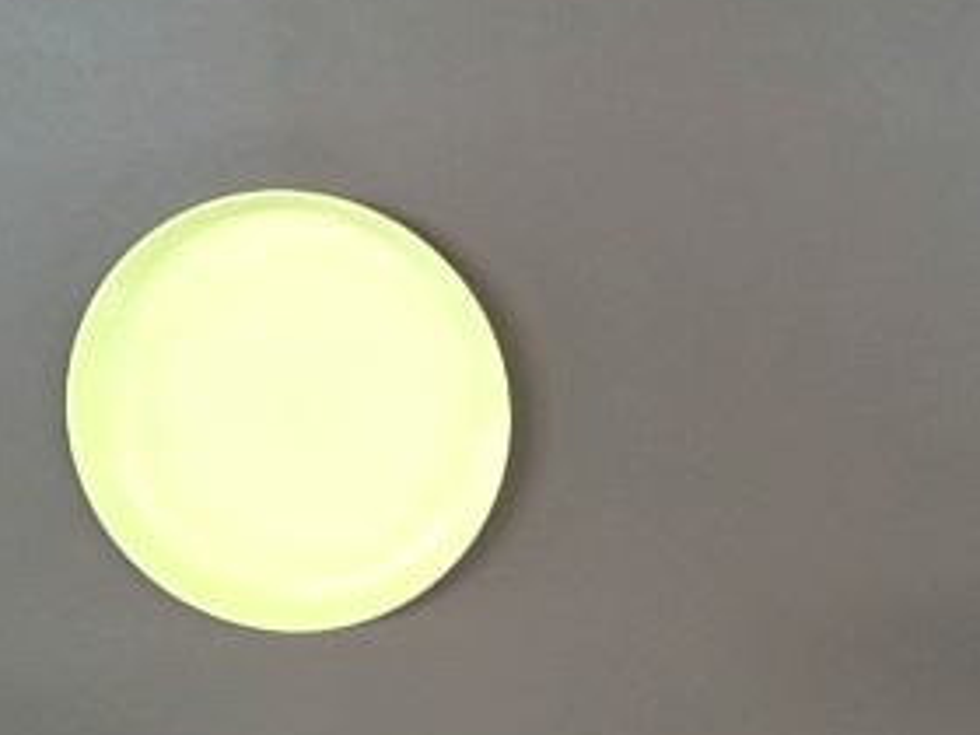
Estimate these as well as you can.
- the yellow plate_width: 185 mm
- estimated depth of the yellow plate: 565 mm
